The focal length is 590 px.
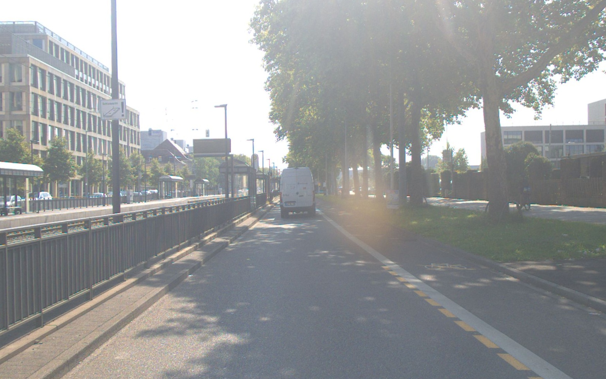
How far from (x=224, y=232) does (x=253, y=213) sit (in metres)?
14.7

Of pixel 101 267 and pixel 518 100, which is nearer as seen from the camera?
pixel 101 267

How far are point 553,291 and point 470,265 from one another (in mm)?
2944

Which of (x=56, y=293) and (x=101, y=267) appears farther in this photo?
(x=101, y=267)

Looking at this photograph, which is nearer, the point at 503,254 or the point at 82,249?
the point at 82,249

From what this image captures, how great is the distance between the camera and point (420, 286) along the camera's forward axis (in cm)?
943

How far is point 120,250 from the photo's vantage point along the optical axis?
27.7 ft

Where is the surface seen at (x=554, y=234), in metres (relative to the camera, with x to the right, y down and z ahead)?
(6.70, 1.12, 15.80)

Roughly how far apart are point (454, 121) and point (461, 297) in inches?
1811

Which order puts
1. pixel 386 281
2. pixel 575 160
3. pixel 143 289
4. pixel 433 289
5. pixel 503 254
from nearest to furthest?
pixel 143 289 < pixel 433 289 < pixel 386 281 < pixel 503 254 < pixel 575 160

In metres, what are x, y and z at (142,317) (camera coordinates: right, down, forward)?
(-1.89, 1.44, 6.94)

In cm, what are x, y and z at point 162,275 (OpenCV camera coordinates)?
(-235, 137, 990)

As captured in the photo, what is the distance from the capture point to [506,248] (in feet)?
42.9

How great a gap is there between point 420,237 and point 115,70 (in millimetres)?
11392

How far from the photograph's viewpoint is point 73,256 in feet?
21.8

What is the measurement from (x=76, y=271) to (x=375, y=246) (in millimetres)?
10120

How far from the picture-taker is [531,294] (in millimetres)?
8913

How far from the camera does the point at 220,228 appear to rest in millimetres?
19999

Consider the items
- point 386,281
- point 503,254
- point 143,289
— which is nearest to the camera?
point 143,289

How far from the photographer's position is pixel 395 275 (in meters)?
10.6

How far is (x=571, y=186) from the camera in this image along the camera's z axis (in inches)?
1313

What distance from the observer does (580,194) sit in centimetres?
3232

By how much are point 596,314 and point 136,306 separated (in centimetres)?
577
